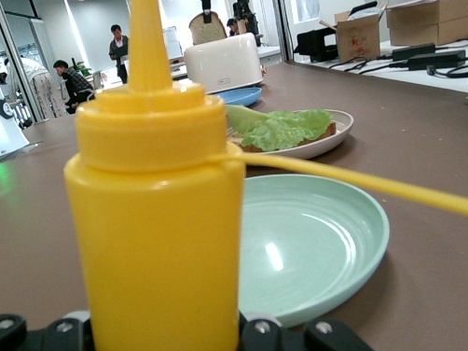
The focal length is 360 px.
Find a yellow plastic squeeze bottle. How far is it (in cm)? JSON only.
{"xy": [158, 207], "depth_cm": 8.0}
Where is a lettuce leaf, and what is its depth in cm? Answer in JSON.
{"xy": [278, 130], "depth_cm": 46.5}
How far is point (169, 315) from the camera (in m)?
0.089
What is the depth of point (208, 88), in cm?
110.5
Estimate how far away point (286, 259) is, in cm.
26.4
